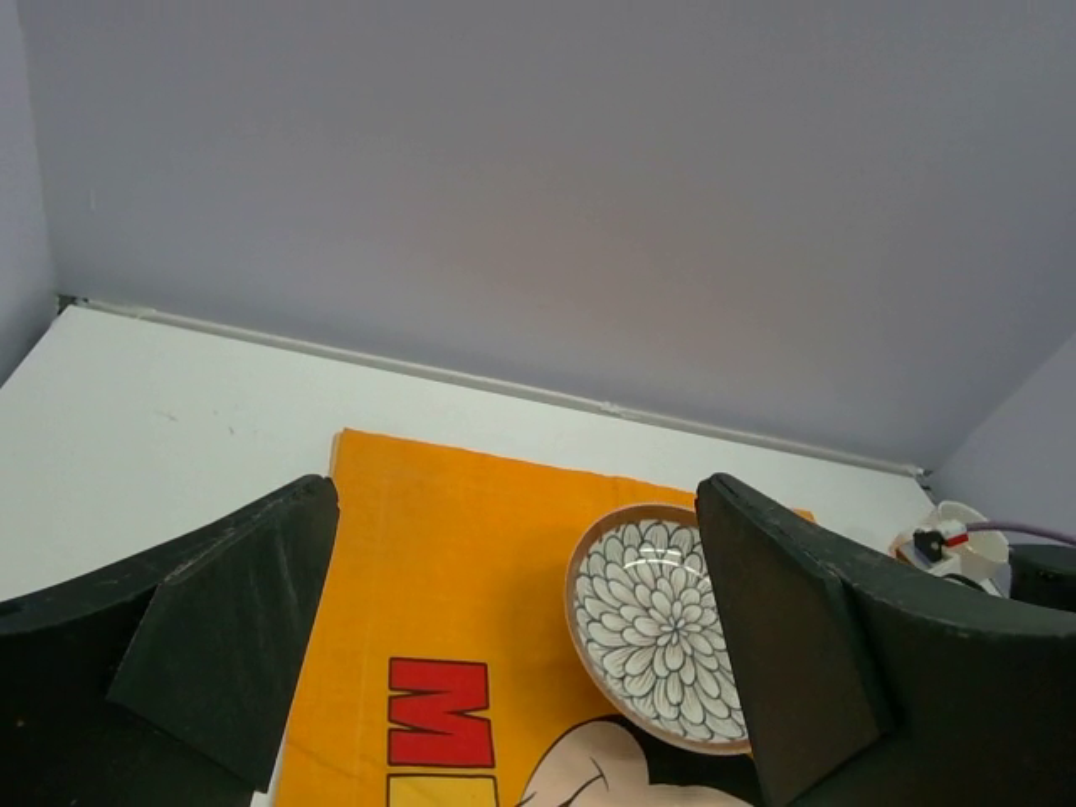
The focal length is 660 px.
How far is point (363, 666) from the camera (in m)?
0.467
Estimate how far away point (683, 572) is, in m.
0.588
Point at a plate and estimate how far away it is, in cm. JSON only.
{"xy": [648, 639], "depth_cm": 53.4}
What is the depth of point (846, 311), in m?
0.790
